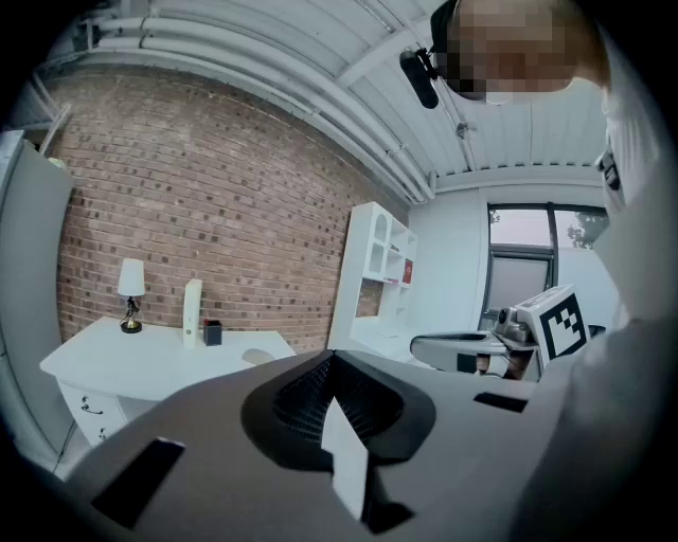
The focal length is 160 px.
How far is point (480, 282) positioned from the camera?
4.812ft

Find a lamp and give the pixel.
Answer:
(131, 291)

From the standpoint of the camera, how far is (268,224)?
3.496ft

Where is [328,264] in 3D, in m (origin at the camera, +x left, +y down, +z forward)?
(0.074, -0.057, 1.446)

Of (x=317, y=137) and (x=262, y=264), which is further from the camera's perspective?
(x=317, y=137)

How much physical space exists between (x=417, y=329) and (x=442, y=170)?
2.28 metres

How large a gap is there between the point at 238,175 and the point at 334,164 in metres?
0.90

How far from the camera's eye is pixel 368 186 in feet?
5.67

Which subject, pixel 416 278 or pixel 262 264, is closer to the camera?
pixel 262 264

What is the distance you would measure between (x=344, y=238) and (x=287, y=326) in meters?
0.96

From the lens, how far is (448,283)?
1.73 meters

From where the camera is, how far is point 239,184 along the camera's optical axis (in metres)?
0.90

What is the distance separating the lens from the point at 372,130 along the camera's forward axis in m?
1.27

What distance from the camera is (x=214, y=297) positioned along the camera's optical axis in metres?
0.87

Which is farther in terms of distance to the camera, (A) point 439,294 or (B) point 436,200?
(B) point 436,200

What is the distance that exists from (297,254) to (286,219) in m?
0.28

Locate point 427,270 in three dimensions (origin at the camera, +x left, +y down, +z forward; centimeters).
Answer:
(-119.6, 0.2, 195.2)

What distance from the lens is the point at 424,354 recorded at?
0.535ft

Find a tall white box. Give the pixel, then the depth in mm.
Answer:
(191, 312), 605 mm
